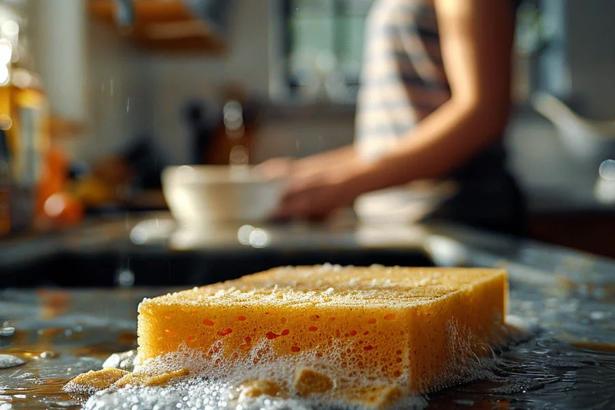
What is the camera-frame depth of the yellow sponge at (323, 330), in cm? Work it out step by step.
Edges: (137, 323), (501, 330)
Actual span parallel to the image plane ≈ 14.3 cm
Span in pixels = sqrt((501 - 137)^2 + (330 - 323)^2) = 364 px
Focal length ≈ 1320 px
Depth = focal length * actual span / span in pixels = 1320 * 14.3 / 364 = 51.9 cm
